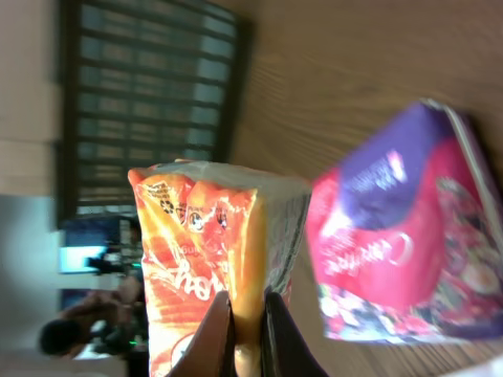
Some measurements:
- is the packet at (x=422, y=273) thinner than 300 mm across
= Yes
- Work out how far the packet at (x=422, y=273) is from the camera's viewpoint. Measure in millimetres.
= 165
